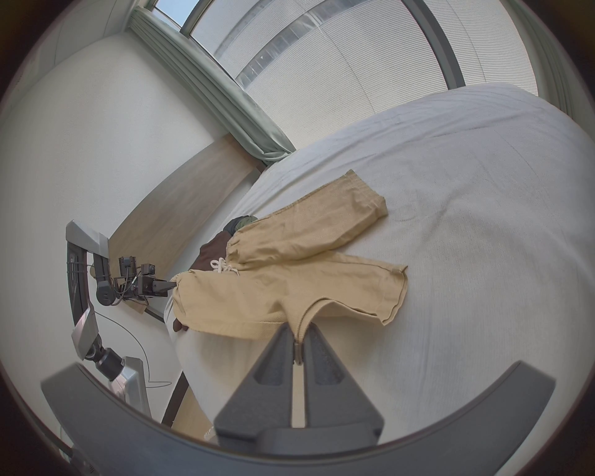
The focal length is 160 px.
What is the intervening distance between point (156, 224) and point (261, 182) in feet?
2.48

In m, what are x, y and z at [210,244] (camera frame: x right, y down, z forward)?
(-0.359, 0.026, 0.613)

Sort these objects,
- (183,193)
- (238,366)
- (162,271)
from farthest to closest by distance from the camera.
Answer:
(183,193), (162,271), (238,366)

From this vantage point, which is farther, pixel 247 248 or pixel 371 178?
pixel 247 248

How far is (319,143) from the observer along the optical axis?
38.47 inches

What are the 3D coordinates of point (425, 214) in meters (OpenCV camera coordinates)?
(0.205, -0.038, 0.214)

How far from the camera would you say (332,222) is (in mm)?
331

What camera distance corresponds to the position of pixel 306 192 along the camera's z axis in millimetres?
536

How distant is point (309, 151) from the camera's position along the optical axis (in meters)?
0.96

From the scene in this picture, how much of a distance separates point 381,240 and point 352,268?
6.8cm

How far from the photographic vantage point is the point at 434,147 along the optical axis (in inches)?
11.39

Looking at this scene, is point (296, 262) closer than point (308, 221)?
Yes

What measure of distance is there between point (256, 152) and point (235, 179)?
11.91 inches

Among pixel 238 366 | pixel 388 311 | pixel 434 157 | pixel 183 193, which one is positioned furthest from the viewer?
pixel 183 193

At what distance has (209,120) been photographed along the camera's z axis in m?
1.09

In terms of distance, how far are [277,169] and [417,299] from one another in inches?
45.61

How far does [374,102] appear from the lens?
837mm

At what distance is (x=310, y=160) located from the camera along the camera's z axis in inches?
30.85

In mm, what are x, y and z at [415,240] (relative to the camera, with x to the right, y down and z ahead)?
(173, 3, 203)

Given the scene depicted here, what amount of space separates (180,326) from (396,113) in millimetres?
1310

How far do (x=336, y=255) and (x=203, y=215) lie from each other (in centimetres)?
100.9

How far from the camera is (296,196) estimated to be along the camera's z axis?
565mm

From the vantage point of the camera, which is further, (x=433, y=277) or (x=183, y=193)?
(x=183, y=193)
